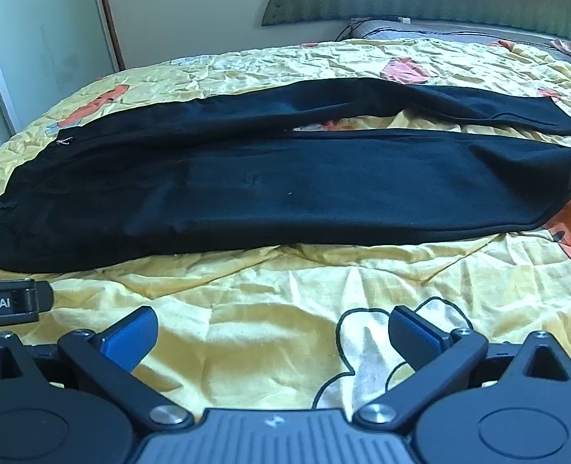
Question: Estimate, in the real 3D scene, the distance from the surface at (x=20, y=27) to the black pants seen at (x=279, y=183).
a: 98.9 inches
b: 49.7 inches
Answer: b

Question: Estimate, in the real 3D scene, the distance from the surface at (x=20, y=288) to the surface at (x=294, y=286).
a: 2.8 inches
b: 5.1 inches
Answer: b

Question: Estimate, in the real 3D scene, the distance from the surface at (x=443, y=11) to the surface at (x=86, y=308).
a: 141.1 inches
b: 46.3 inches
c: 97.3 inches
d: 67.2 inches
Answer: d

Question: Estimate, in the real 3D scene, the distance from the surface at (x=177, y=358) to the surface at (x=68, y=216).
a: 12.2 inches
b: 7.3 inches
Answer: b

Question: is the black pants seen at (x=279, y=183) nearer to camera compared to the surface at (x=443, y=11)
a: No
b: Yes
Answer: b

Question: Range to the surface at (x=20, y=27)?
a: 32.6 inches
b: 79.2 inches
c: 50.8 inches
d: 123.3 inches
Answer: a

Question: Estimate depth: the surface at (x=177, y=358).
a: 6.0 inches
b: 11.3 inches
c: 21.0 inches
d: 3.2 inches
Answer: a

